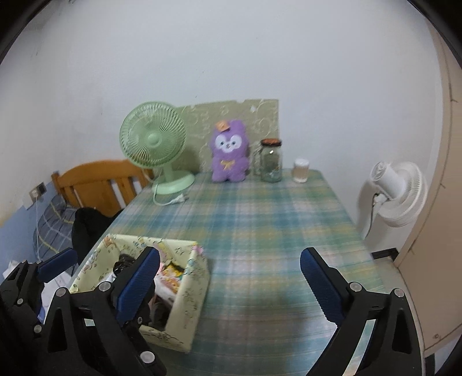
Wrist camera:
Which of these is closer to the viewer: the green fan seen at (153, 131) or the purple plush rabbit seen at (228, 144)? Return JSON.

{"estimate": "green fan"}

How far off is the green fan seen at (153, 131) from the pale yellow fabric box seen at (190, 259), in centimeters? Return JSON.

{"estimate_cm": 39.8}

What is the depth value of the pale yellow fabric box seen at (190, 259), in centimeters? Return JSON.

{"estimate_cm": 23.3}

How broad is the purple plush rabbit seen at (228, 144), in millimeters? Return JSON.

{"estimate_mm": 122}

